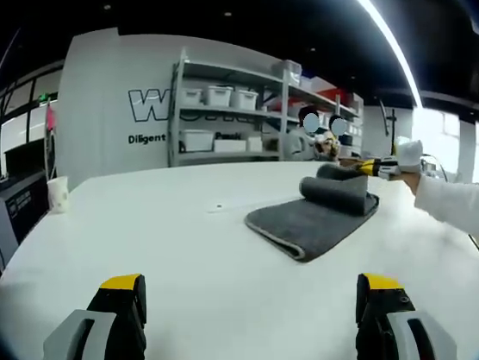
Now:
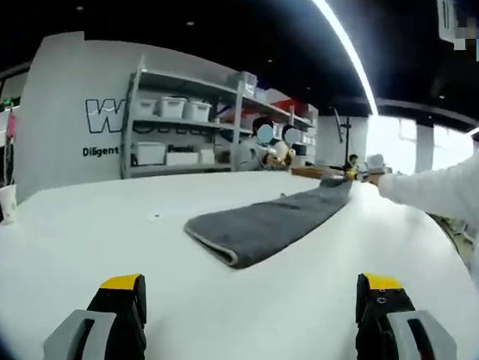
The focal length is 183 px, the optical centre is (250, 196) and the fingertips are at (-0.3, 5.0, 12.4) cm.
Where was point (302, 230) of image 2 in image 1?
[351, 227]
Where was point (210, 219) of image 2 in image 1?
[270, 213]
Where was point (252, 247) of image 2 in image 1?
[313, 243]
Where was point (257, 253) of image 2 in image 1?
[318, 248]
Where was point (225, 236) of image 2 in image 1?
[286, 231]
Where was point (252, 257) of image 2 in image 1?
[315, 252]
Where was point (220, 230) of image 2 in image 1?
[280, 224]
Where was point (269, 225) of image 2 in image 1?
[321, 220]
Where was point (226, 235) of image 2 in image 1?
[286, 229]
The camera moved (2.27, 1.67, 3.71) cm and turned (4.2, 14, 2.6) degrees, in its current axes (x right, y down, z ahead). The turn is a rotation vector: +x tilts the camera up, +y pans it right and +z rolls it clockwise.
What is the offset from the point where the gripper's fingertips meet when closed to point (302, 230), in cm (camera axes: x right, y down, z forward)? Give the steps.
In image 1: (351, 227)
Lens distortion: too large to triangulate
Depth: about 30.5 cm
Right of the camera: about 9.2 cm
Down from the camera: about 5.9 cm
Offset = (right, down, depth) - fingertips = (9.2, 5.9, 30.5) - (-0.3, 5.0, 12.4) = (9.5, 0.9, 18.1) cm
Between the fingers? no
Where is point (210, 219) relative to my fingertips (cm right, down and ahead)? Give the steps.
In image 1: (270, 213)
Lens distortion: small
Without the rotation = (270, 213) rotated by (-4.2, -14, -2.6) degrees = (226, 227)
Shift in x = 226 - 210 = 16 px
Pixels from centre = 226 - 250 = -24 px
Depth = (focal length * move right - pixels from centre * move ahead) / shift = (183 * 2.27 - (-24) * 3.71) / 16 = (415.41 - (-89.04)) / 16 = 504.45 / 16 = 31.5 cm
Right of the camera = (x - centre x) * depth / focal length = (210 - 250) * 31.5 / 183 = -6.9 cm
Down from the camera = (y - centre y) * depth / focal length = (219 - 196) * 31.5 / 183 = 4.0 cm
Offset = (right, down, depth) - fingertips = (-6.9, 4.0, 31.5) - (-0.3, 5.0, 12.4) = (-6.6, -1.0, 19.1) cm
Between the fingers? no
